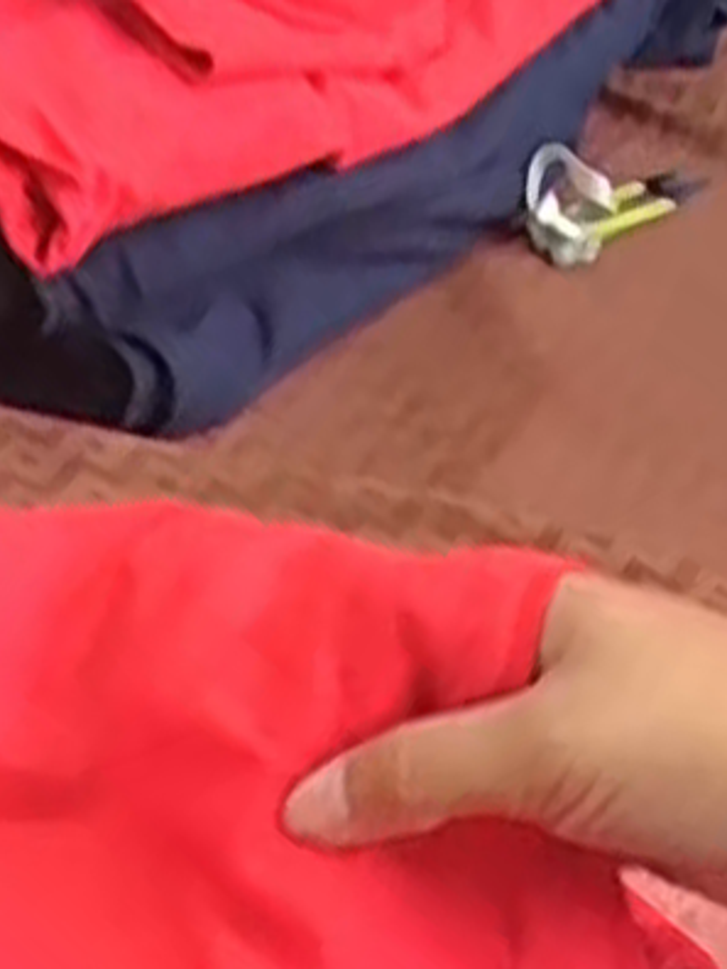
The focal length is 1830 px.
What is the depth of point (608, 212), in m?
0.76
